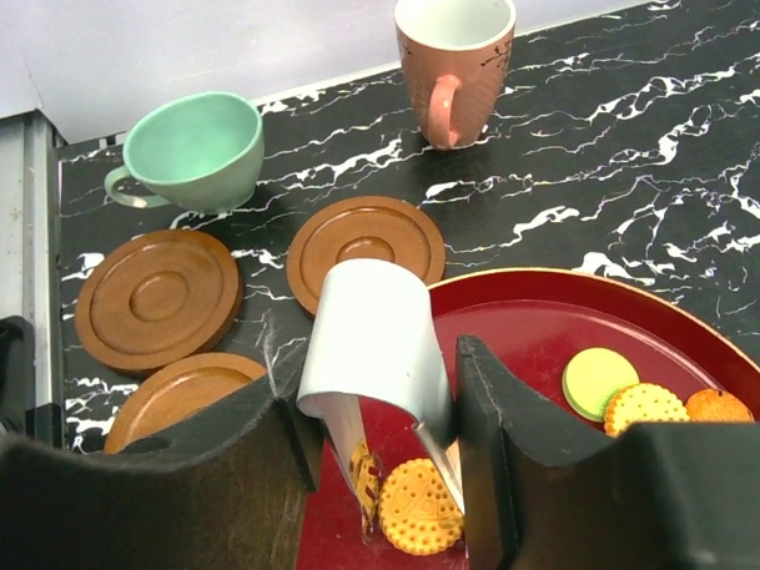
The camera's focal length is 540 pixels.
### If a robot told to pick up whichever of the teal cup or the round yellow biscuit is on the left grabbed the wrong one, which did it grab?
the round yellow biscuit

### Sweeping a vertical line from the image's left edge toward its right, would it reach the round yellow biscuit before the teal cup?
no

